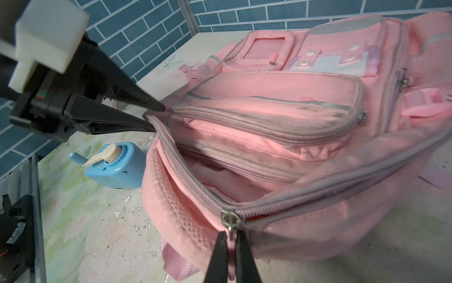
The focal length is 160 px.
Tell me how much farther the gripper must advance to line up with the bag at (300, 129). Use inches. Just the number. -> 2.8
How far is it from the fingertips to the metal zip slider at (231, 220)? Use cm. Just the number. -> 1.4
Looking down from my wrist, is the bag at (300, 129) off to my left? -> No
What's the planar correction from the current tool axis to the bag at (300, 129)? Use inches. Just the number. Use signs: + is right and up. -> [2.5, 1.5]
